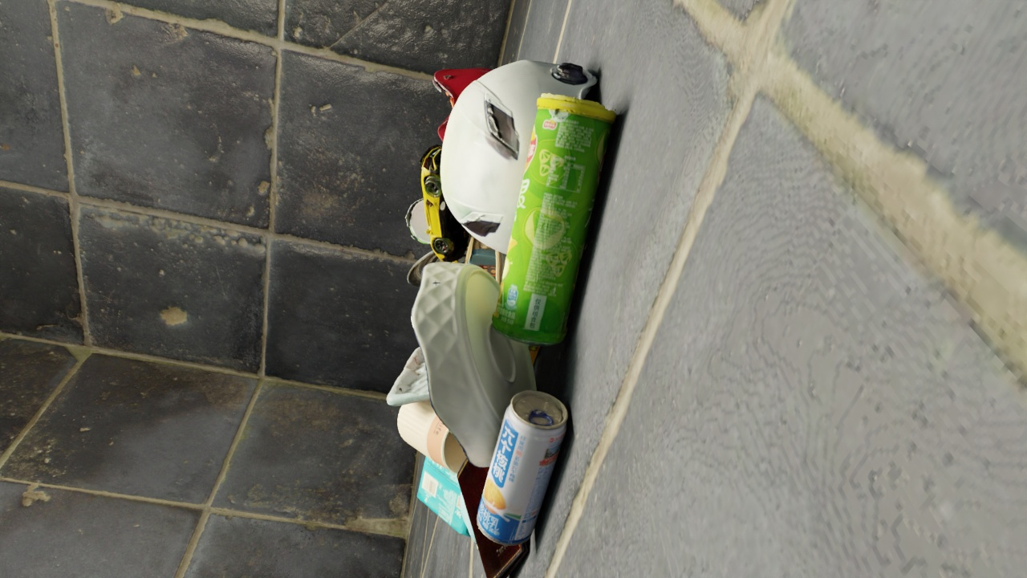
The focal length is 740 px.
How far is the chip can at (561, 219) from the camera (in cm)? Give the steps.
Edges: (577, 98), (526, 344)
True span across the line of sight ≈ 22.7 cm
Span in pixels = √((577 - 526)² + (344 - 98)²) = 251 px
Depth = focal length × true span / span in pixels = 740 × 22.7 / 251 = 66.9 cm
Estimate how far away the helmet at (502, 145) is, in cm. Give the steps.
Edges: (568, 62), (475, 239)
True span across the line of sight ≈ 22.3 cm
Span in pixels = √((568 - 475)² + (239 - 62)²) = 200 px
Depth = focal length × true span / span in pixels = 740 × 22.3 / 200 = 82.5 cm
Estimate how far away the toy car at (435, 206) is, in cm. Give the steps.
Edges: (424, 153), (457, 260)
True span across the line of sight ≈ 14.1 cm
Span in pixels = √((457 - 424)² + (260 - 153)²) = 112 px
Depth = focal length × true span / span in pixels = 740 × 14.1 / 112 = 93.2 cm
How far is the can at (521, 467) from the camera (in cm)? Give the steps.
Edges: (545, 393), (496, 542)
True span across the line of sight ≈ 13.6 cm
Span in pixels = √((545 - 496)² + (542 - 393)²) = 157 px
Depth = focal length × true span / span in pixels = 740 × 13.6 / 157 = 64.1 cm
